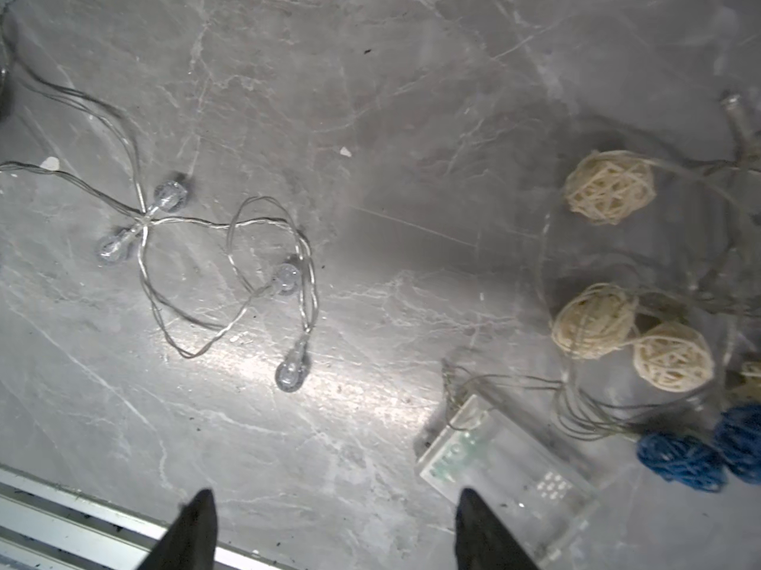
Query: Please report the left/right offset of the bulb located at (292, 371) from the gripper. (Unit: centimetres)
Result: left 2.0 centimetres
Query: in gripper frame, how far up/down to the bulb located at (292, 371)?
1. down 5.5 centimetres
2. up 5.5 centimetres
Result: 1. down 5.5 centimetres
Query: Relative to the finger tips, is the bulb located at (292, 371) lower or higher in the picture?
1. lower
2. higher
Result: 2. higher
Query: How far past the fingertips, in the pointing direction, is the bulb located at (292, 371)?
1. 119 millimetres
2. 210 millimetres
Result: 1. 119 millimetres
